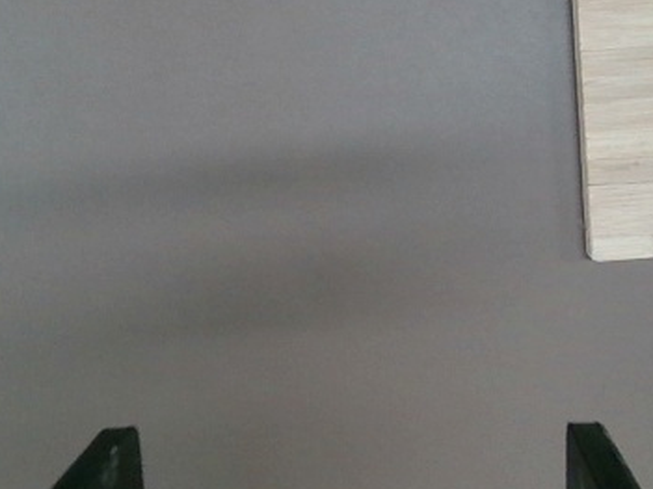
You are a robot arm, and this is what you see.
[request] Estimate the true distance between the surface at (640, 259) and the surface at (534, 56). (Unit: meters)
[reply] Roughly 0.164 meters
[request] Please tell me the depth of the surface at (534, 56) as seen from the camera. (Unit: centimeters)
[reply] Roughly 48.0 centimeters
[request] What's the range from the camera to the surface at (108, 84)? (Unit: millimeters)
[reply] Roughly 524 millimeters
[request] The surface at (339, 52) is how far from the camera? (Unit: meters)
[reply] Roughly 0.498 meters
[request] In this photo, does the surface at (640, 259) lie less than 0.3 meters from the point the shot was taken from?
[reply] Nope
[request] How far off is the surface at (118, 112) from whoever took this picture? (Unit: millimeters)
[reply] Roughly 528 millimeters
